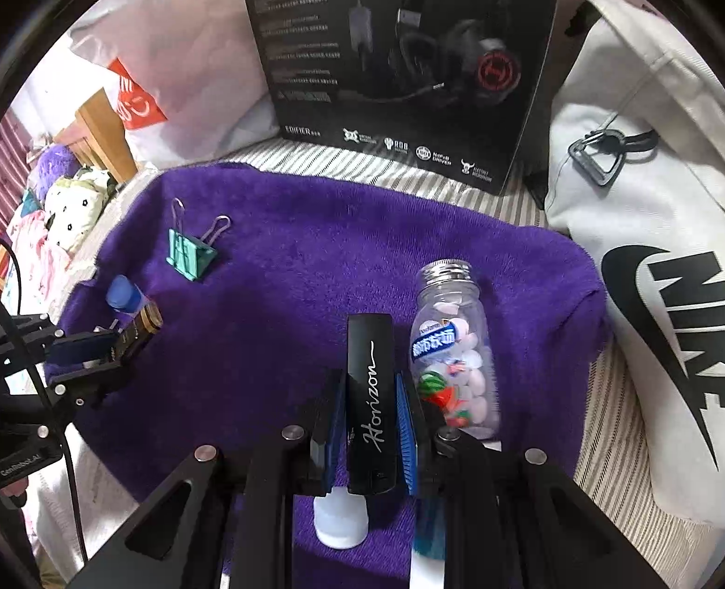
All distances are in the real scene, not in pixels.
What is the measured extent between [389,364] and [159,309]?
0.17 metres

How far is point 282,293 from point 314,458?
0.358ft

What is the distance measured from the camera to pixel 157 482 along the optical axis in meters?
0.11

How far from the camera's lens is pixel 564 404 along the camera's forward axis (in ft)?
0.32

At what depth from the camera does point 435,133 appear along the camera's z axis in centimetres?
17.6

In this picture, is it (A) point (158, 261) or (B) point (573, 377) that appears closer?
(B) point (573, 377)

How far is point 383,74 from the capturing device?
15.0 centimetres

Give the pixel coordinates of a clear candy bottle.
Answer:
(453, 352)

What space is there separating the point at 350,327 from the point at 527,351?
94 millimetres

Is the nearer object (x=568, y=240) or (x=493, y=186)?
(x=568, y=240)

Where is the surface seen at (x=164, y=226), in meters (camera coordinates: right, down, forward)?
(-0.170, -0.060, 0.198)

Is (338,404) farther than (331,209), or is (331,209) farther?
(331,209)

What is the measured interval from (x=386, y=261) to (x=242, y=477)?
13.3 cm

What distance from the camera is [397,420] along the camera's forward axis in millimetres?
107

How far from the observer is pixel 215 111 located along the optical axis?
0.639ft

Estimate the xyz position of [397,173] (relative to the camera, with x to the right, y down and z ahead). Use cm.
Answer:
(2.7, -9.6, 21.1)

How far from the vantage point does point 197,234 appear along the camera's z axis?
193mm

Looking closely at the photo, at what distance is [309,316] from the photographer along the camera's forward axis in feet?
0.51
